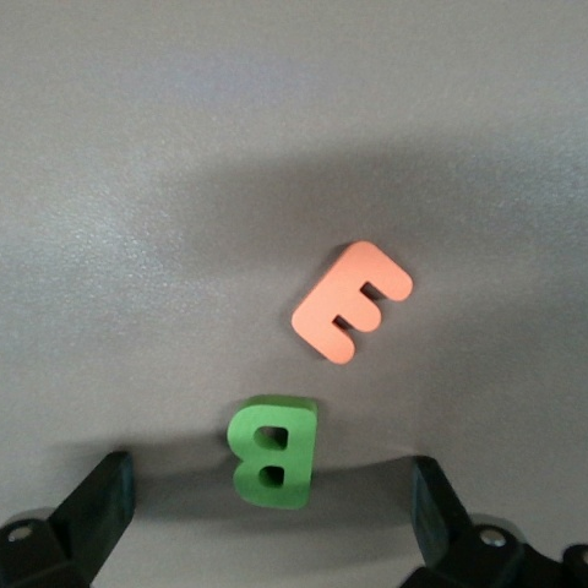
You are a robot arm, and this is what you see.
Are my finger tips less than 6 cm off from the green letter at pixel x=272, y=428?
yes
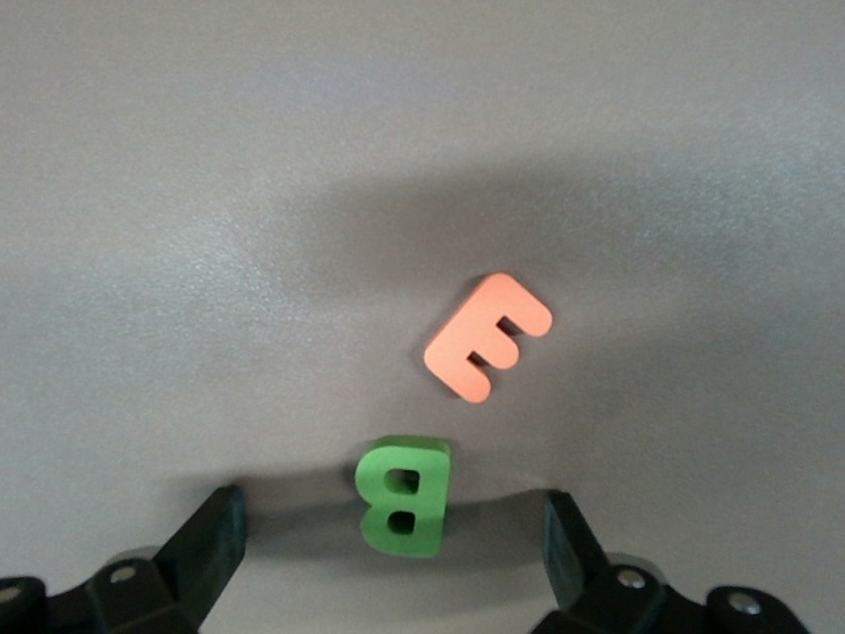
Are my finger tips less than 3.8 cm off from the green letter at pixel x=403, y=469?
yes
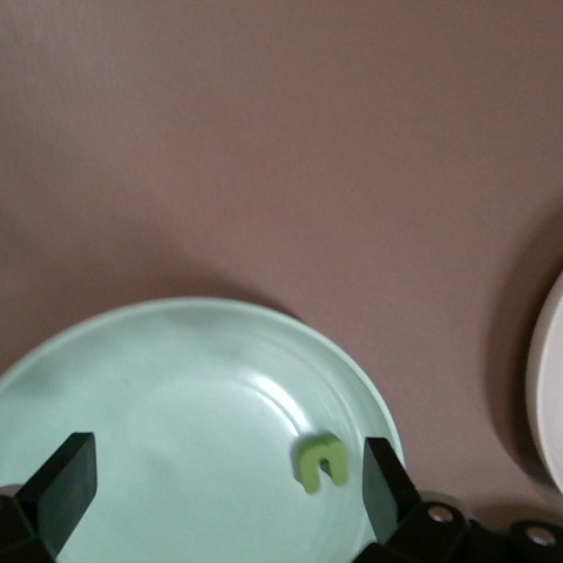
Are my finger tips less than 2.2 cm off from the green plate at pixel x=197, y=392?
no
